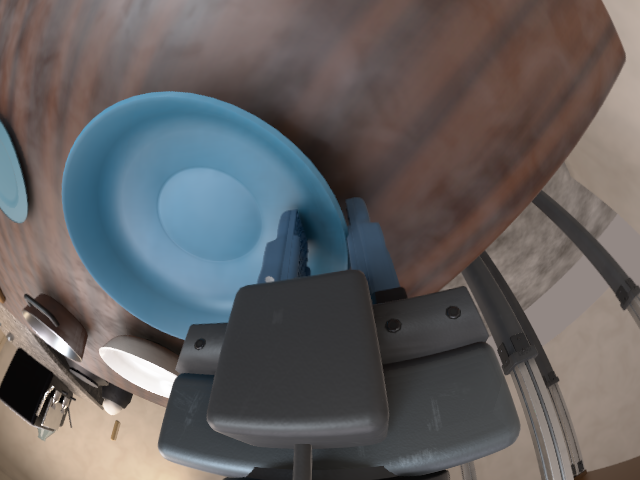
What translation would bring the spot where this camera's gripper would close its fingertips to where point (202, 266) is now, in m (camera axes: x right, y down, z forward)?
(-0.100, 0.032, 0.037)

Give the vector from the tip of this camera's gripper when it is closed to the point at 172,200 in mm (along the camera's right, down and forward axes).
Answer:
(-107, -17, 0)

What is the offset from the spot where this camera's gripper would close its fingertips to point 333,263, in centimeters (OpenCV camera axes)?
(0.4, 2.4, -1.2)

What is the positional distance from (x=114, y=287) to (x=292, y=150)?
17.9 centimetres

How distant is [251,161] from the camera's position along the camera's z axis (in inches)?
5.41

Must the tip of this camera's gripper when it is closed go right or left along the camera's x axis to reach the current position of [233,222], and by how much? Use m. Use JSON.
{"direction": "left", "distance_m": 0.064}

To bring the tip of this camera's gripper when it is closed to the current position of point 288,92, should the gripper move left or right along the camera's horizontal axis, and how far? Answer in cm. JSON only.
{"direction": "left", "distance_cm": 2.1}

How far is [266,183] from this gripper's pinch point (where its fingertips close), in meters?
0.044

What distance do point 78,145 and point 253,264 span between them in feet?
0.483

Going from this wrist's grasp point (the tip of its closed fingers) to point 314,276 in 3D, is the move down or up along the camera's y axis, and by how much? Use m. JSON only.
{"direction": "down", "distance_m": 0.019}

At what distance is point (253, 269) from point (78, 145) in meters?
0.150

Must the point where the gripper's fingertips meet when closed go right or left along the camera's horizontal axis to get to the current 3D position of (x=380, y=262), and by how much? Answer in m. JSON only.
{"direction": "right", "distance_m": 0.020}

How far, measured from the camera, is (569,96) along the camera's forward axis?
0.352 feet

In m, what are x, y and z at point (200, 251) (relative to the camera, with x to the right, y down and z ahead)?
(-0.095, 0.009, 0.188)

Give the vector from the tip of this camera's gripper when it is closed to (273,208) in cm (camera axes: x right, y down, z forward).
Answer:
(-3.3, -1.0, 0.3)

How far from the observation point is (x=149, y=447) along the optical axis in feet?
8.106

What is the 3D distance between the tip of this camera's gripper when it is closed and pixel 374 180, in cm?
4.3

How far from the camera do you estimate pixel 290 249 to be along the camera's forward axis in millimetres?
120

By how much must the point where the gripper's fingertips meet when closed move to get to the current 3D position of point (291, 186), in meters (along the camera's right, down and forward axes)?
(-0.020, -0.020, -0.013)

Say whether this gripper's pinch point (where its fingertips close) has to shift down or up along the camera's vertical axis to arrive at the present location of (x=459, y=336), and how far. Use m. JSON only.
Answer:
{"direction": "down", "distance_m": 0.036}
